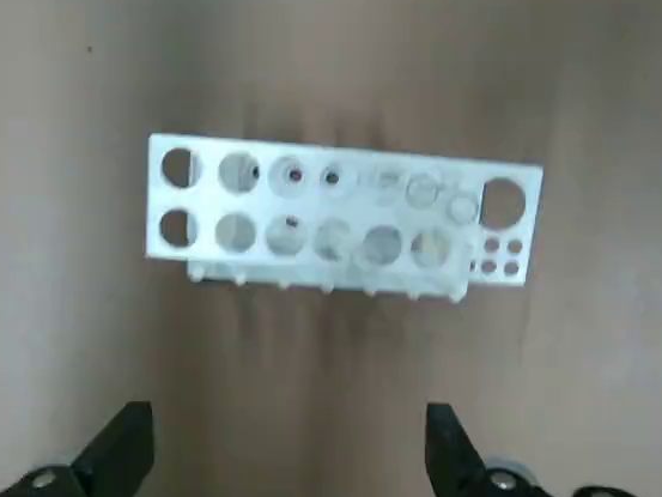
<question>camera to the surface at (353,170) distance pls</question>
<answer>I'd estimate 10.4 inches.</answer>
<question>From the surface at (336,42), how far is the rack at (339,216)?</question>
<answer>Straight line: 6.0 inches.</answer>
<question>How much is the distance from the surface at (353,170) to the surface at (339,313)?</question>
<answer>Roughly 5.7 inches in a straight line.</answer>
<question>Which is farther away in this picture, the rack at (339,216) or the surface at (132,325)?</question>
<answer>The surface at (132,325) lies farther out.</answer>
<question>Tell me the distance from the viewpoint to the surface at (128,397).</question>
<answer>Close to 14.8 inches.</answer>
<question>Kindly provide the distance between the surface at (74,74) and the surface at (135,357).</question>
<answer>Estimated: 8.7 inches.</answer>
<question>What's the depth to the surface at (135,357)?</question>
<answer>Close to 14.7 inches.</answer>
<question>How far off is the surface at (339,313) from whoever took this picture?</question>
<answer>I'd estimate 14.7 inches.</answer>
